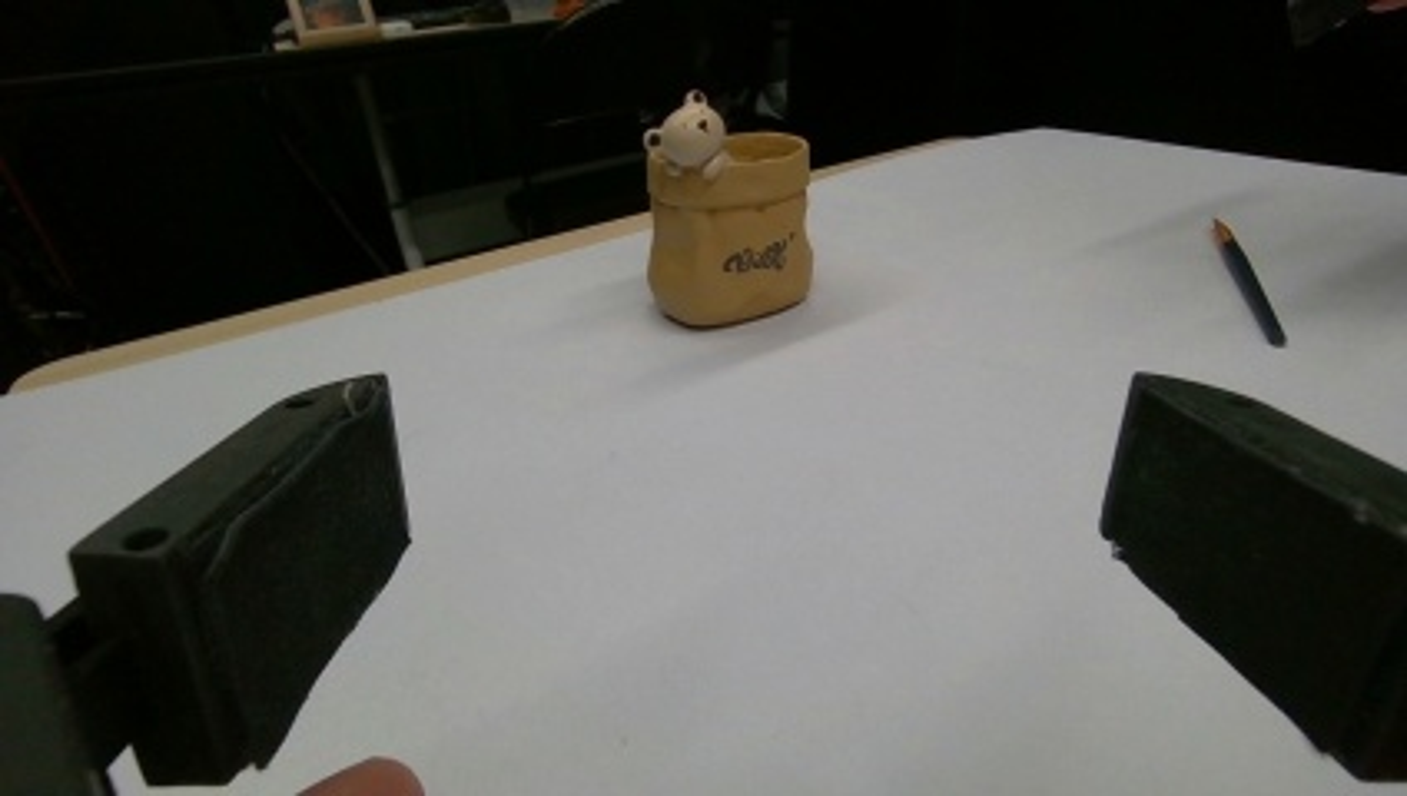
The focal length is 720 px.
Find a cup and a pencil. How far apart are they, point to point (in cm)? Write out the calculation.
Cup: at (731, 233), depth: about 33.0 cm
Pencil: at (1249, 280), depth: about 34.0 cm
Offset in the image plane: about 24.8 cm
Depth offset = 34.0 - 33.0 = 1.0 cm
Straight-line distance = sqrt(offset in the image plane^2 + depth offset^2) = sqrt(24.8^2 + 1.0^2) = 24.8 cm
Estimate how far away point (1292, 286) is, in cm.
34.4
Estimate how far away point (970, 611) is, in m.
0.193
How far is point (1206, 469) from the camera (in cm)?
8.0
